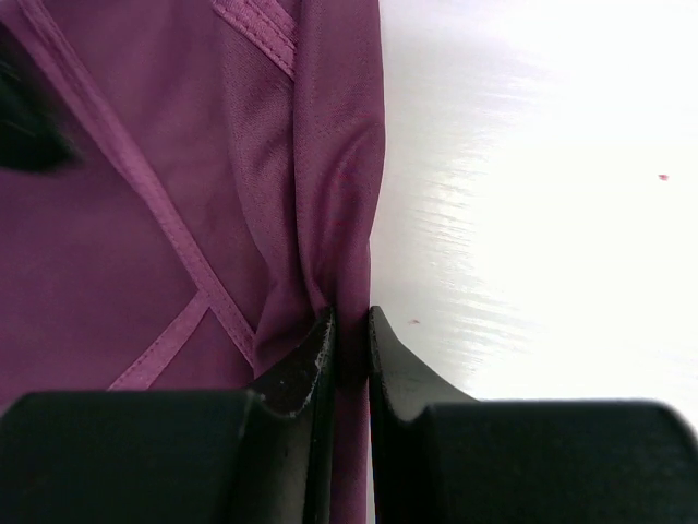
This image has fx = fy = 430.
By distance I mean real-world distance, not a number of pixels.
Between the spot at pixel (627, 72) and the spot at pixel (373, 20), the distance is 9cm.
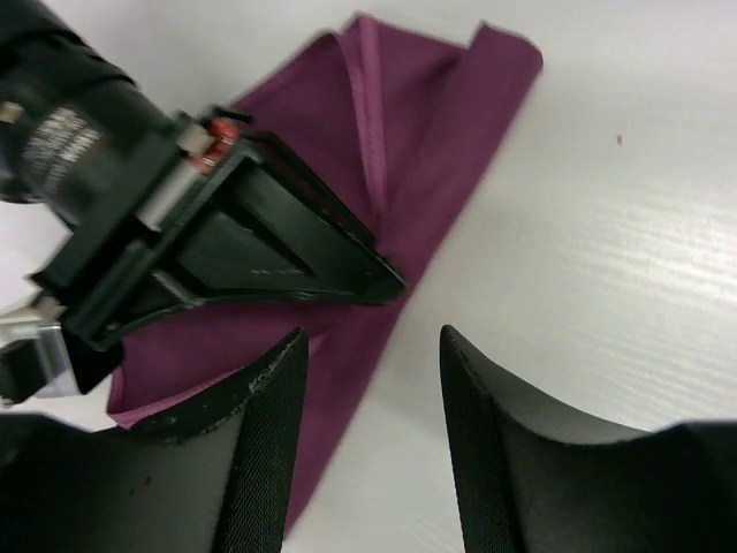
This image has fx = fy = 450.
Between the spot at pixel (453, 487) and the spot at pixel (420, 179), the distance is 14cm.
